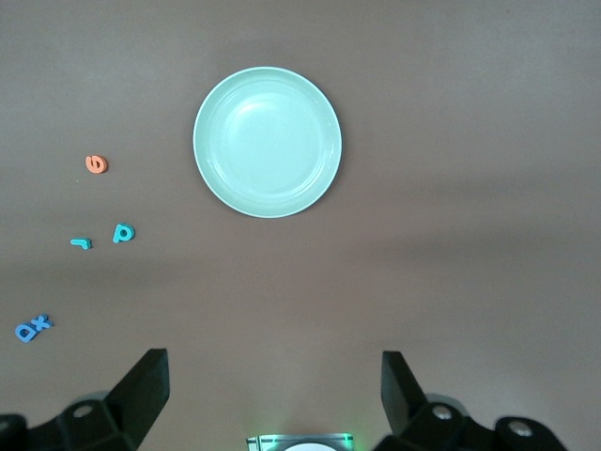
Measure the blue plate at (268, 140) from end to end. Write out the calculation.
True size ≈ 19.9 cm
Edge pixels: (267, 67), (267, 217)
Apparent size = 217 - 67 = 150 px
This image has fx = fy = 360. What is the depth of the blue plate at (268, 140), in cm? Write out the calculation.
Depth = focal length * true size / apparent size = 360 * 19.9 / 150 = 47.8 cm
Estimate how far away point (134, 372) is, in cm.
12.8
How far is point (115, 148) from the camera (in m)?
0.514
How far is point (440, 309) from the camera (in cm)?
58.3
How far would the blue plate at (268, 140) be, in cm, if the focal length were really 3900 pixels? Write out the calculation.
Depth = focal length * true size / apparent size = 3900 * 19.9 / 150 = 517.4 cm
